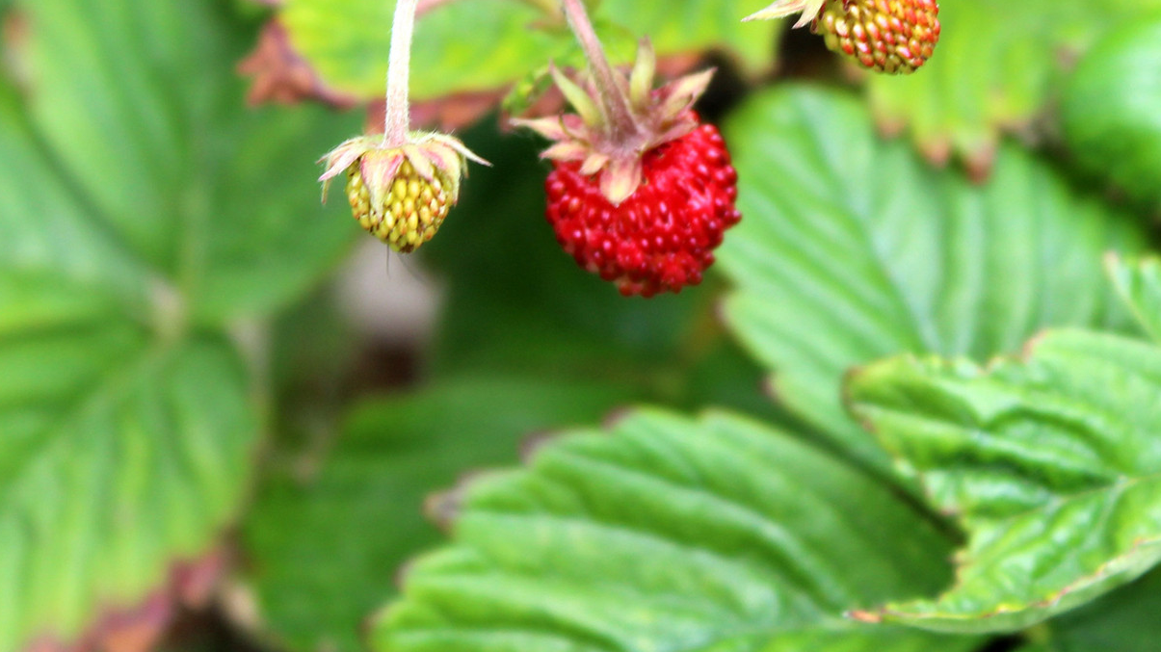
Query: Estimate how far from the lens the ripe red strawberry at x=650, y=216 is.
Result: 12.6 cm
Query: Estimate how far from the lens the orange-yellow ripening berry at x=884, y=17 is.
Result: 12.2 cm
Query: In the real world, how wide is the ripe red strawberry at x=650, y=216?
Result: 1.2 cm
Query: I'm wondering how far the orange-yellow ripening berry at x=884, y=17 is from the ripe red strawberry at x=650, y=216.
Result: 1.9 cm
